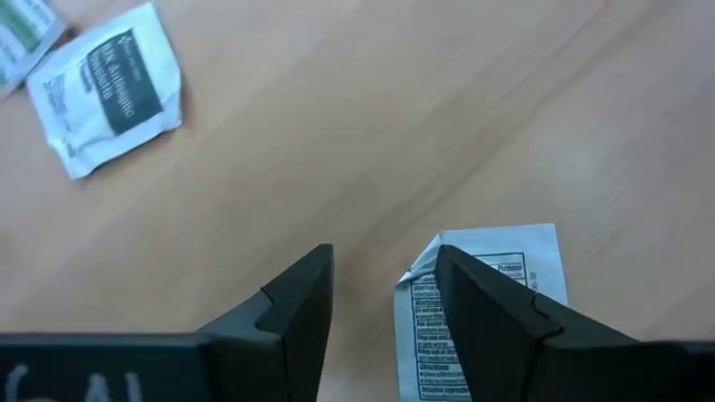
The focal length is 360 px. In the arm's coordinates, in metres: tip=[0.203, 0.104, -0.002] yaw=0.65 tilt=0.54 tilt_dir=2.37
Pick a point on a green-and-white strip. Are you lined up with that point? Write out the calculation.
Green-and-white strip: pixel (22, 32)
Going straight down, the gripper lands at: (393, 268)
Error right in the picture: about -0.148 m
Error up in the picture: about 0.094 m
Picture right, in the arm's axes = (cos(yaw), sin(yaw)) = (cos(0.65), sin(0.65)) = (0.796, 0.605)
Picture up, in the arm's axes = (-sin(yaw), cos(yaw)) = (-0.605, 0.796)
Move = error right * picture right + error up * picture up = -0.148 * (0.796, 0.605) + 0.094 * (-0.605, 0.796) = (-0.175, -0.015) m
Target = tip + move = (0.203, 0.104) + (-0.175, -0.015) = (0.028, 0.089) m
Distance to move = sqrt((-0.175)^2 + (-0.015)^2) = 0.176 m
Lined up (within 0.02 m)? 0.176 >= 0.02, so no
